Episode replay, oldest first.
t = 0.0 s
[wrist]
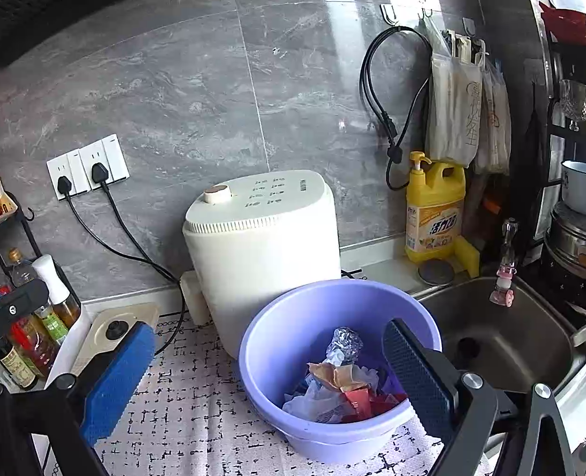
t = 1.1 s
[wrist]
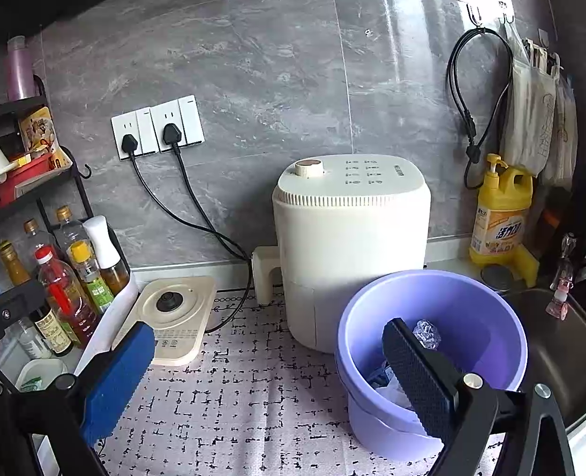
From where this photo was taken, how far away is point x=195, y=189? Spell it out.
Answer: twenty-one inches
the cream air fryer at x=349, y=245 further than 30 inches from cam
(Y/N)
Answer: N
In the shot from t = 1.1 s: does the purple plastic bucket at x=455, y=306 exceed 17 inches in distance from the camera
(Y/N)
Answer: N
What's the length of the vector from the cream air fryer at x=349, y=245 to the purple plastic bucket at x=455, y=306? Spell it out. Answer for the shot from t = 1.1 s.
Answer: six inches
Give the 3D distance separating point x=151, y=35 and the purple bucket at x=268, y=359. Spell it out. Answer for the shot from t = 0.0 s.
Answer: twenty-one inches
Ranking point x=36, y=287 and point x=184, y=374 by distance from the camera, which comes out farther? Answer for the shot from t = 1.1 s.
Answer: point x=184, y=374
